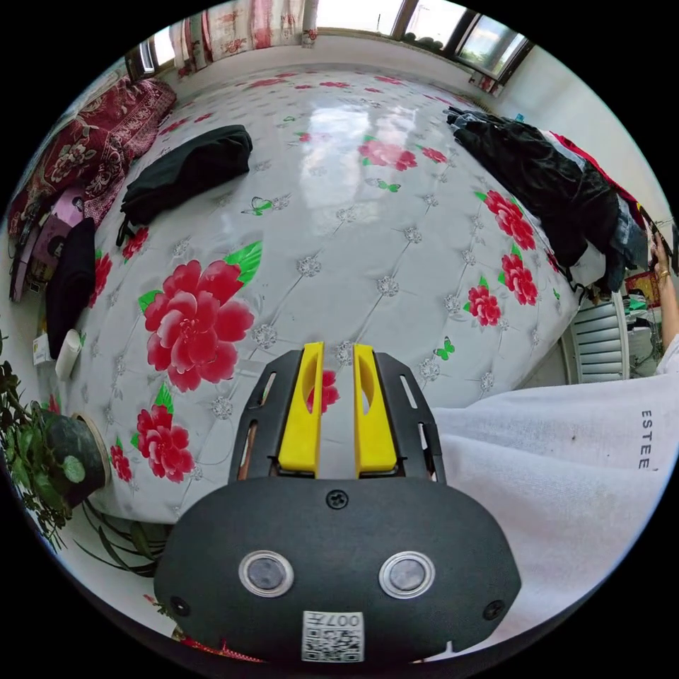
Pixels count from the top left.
[request] How far apart are the spot at pixel (445, 395) and the spot at pixel (414, 259) in real space, point to point?
[a] 20.2 cm
[b] 10.9 cm
[c] 5.9 cm
[reply] a
[request] How far apart are the spot at pixel (474, 195) and the spot at pixel (351, 179) in real space, point to point?
[a] 44.2 cm
[b] 29.7 cm
[reply] b
[request] How far apart are the spot at pixel (455, 235) and the spot at pixel (414, 264) in real space, point to point?
[a] 12.4 cm
[b] 19.2 cm
[reply] a
[request] How far away from the viewer does the spot at pixel (474, 195) sit?
[a] 31.7 cm
[b] 125.9 cm
[c] 63.2 cm
[d] 15.9 cm
[reply] a
